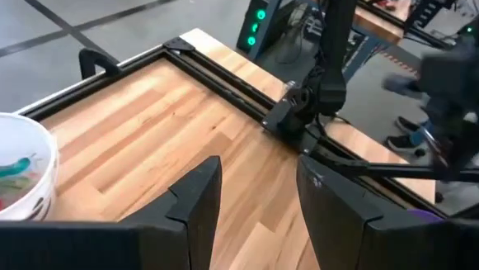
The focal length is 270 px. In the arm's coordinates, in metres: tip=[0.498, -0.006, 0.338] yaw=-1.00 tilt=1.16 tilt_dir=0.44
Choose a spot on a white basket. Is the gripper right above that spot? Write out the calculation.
White basket: at (11, 137)
Where the gripper would land: below the picture
Offset right in the picture ≈ -0.246 m
Offset up in the picture ≈ 0.164 m
Picture right, in the arm's axes = (cos(yaw), sin(yaw)) = (cos(-1.00), sin(-1.00)) = (0.540, -0.841)
Picture up, in the arm's axes = (-sin(yaw), cos(yaw)) = (0.841, 0.540)
Move = offset right × picture right + offset up × picture up = -0.246 × (0.540, -0.841) + 0.164 × (0.841, 0.540) = (0.005, 0.295) m
Target = tip + move = (0.498, -0.006) + (0.005, 0.295) = (0.503, 0.289) m
Length of the move = √(0.005² + 0.295²) = 0.295 m
Lined up (within 0.02 m)? 0.295 ≥ 0.02, so no
